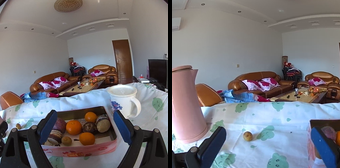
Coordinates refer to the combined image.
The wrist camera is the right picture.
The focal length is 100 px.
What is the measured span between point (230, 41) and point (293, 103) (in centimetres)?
291.9

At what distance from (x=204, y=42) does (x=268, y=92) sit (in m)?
2.09

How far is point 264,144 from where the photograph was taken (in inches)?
9.08

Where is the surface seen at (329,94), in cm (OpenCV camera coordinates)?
(221.0, 26.1, 253.9)

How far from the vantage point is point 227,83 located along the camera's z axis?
2771 millimetres

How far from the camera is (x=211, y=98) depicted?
116.3 cm

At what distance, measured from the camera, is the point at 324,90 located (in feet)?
6.79

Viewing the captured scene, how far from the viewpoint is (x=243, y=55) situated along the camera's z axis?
10.261 feet

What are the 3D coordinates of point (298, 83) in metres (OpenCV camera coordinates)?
(1.448, -0.042, 3.352)

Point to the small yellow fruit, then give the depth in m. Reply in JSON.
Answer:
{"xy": [247, 136], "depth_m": 0.249}

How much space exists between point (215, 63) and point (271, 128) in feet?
8.38

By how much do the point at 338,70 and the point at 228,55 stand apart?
400.6 centimetres

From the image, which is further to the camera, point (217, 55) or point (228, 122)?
point (217, 55)

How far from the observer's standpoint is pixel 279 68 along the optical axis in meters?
4.46

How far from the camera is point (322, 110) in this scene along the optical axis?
28.9 cm

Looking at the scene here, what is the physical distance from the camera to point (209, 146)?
68 mm

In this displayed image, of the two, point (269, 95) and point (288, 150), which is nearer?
point (288, 150)
